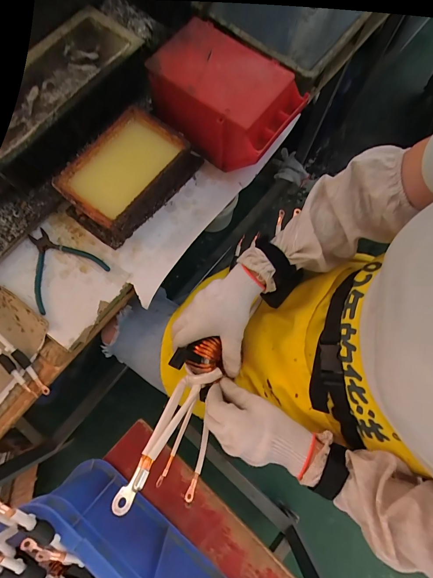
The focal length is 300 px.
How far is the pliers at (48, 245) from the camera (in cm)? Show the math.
Edge pixels: (39, 313), (109, 266)
Physical span across the view ≈ 14.2 cm
Span in pixels = √((109 − 39)² + (313 − 266)²) = 84 px
Depth = focal length × physical span / span in pixels = 300 × 14.2 / 84 = 50.7 cm
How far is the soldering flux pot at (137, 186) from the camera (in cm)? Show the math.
Edge pixels: (77, 223), (173, 130)
Physical span across the view ≈ 23.0 cm
Span in pixels = √((173 − 77)² + (223 − 130)²) = 134 px
Depth = focal length × physical span / span in pixels = 300 × 23.0 / 134 = 51.5 cm
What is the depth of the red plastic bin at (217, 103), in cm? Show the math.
Edge pixels: (165, 43), (275, 139)
Physical span across the view ≈ 25.0 cm
Span in pixels = √((275 − 165)² + (139 − 43)²) = 146 px
Depth = focal length × physical span / span in pixels = 300 × 25.0 / 146 = 51.4 cm
